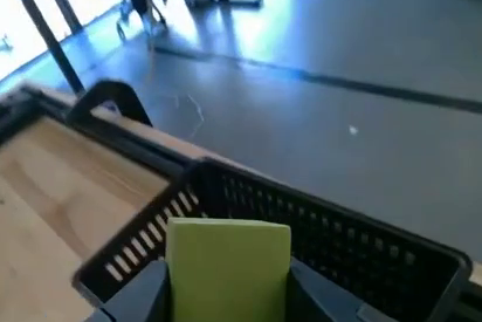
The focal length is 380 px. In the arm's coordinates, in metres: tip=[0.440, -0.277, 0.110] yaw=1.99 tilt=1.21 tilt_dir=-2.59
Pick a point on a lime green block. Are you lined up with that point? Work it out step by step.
Lime green block: pixel (229, 283)
Going straight down, the gripper lands at: (223, 275)
Error right in the image ≈ 0.004 m
Error up in the image ≈ -0.011 m
Image right, in the arm's axes = (cos(yaw), sin(yaw)) = (cos(1.99), sin(1.99)) = (-0.407, 0.913)
Image up, in the arm's axes = (-sin(yaw), cos(yaw)) = (-0.913, -0.407)
Move = error right × image right + error up × image up = 0.004 × (-0.407, 0.913) + (-0.011) × (-0.913, -0.407) = (0.008, 0.008) m
Target = tip + move = (0.440, -0.277) + (0.008, 0.008) = (0.448, -0.269) m
Length of the move = √(0.008² + 0.008²) = 0.011 m
Lined up (within 0.02 m)? 0.011 < 0.02, so yes
